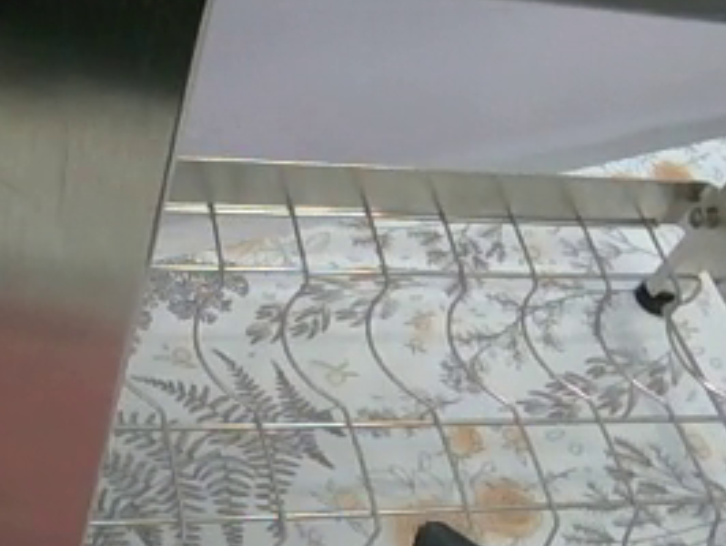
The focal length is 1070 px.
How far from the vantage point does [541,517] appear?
1.610 ft

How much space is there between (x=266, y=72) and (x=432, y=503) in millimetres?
218

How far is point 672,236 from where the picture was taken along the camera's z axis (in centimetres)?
65.6

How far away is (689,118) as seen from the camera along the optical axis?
764 mm

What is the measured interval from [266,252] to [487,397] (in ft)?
0.428

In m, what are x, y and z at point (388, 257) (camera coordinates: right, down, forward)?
(0.012, -0.007, 0.573)

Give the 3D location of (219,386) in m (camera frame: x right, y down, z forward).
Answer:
(-0.065, 0.051, 0.480)

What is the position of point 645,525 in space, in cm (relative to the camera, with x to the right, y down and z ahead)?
(12.9, 11.6, 50.7)

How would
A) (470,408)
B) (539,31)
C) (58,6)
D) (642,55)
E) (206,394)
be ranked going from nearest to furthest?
(58,6) < (206,394) < (470,408) < (539,31) < (642,55)

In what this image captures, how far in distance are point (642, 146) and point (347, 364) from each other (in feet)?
0.988

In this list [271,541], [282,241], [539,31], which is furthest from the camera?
[539,31]

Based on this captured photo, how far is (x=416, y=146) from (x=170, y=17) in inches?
20.65

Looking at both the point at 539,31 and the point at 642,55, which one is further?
the point at 642,55

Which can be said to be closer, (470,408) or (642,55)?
(470,408)

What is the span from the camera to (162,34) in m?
0.111

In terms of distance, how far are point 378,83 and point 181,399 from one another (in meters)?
0.207

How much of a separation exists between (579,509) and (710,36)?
352 mm

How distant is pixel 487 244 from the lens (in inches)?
23.79

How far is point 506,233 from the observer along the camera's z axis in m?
0.616

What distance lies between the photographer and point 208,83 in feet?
1.676

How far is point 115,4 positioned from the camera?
4.37 inches

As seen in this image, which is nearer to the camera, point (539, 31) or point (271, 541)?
point (271, 541)

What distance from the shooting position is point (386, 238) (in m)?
0.582
